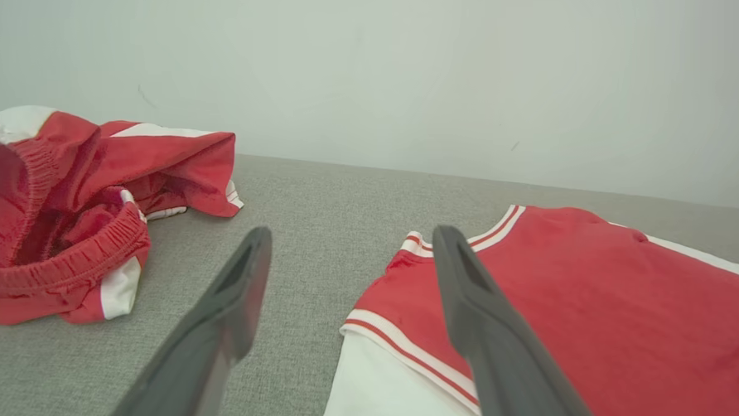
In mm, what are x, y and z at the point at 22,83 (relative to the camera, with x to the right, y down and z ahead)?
(-528, -192, 568)

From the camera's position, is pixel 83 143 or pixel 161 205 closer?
pixel 83 143

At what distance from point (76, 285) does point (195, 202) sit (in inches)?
4.79

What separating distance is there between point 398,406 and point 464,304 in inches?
5.58

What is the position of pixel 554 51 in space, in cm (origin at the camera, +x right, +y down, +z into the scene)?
(26.5, -22.4, 59.3)

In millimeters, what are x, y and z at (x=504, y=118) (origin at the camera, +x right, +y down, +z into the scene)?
(206, -137, 630)

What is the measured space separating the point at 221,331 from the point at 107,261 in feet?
0.605

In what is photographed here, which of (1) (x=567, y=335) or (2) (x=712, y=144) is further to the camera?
(2) (x=712, y=144)

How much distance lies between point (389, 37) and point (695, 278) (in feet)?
1.508

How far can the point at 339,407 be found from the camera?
0.197 m

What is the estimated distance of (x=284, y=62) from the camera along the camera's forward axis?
1.903 feet

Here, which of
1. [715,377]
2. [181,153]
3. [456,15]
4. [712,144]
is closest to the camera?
[715,377]

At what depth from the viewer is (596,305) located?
0.819 ft

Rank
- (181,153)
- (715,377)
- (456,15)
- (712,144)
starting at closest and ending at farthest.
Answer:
(715,377) < (181,153) < (456,15) < (712,144)

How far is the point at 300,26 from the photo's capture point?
22.11 inches

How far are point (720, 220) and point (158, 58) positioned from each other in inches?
29.89

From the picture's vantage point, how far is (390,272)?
0.272 metres

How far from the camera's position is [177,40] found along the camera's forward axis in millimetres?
559

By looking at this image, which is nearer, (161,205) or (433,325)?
(433,325)

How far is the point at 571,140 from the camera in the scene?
649mm

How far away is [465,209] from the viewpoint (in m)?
0.394

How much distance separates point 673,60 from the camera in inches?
23.78

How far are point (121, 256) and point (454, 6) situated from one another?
1.723 ft
